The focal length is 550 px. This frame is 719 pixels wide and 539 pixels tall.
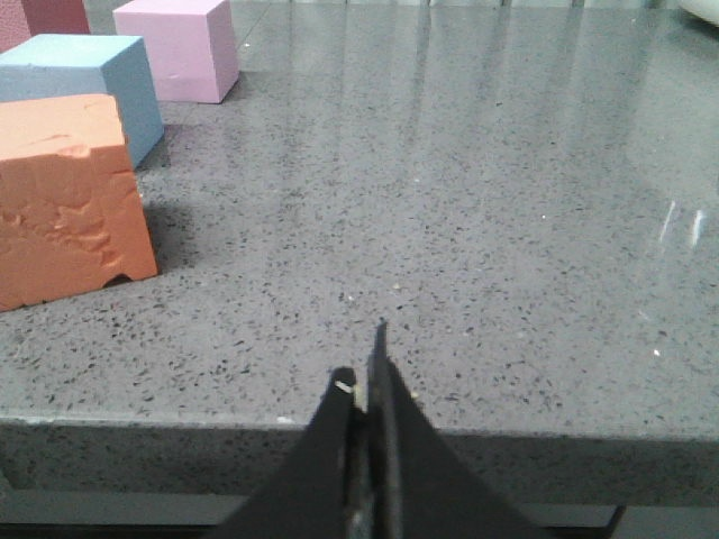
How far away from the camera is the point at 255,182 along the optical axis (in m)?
0.30

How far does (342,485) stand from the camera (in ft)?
0.25

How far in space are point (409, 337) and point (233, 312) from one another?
68mm

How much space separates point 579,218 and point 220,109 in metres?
0.25

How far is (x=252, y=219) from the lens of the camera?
0.27 metres

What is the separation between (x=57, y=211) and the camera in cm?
20.1

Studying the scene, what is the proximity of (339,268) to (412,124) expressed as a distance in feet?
0.57

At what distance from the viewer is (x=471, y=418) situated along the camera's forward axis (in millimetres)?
174

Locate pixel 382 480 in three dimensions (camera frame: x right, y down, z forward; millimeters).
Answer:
(4, 33, 82)

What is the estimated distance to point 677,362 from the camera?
0.20 m

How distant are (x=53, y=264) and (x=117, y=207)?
33mm

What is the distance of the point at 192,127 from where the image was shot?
1.189 ft

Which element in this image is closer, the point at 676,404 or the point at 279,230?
the point at 676,404

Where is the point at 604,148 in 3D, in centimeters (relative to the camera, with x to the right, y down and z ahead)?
(15.4, -6.6, 34.4)

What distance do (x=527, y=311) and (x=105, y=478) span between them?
0.16 m

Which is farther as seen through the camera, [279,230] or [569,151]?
[569,151]

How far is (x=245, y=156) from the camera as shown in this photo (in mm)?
327

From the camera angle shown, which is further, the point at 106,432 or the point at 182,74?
the point at 182,74

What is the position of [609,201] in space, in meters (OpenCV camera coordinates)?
(0.131, -0.029, 0.289)

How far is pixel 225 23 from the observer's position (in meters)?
0.40

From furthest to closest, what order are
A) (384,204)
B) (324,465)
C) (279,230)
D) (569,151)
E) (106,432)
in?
(569,151), (384,204), (279,230), (106,432), (324,465)

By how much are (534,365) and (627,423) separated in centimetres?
3.3

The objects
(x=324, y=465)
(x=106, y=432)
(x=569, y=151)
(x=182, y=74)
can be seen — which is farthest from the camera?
(x=182, y=74)
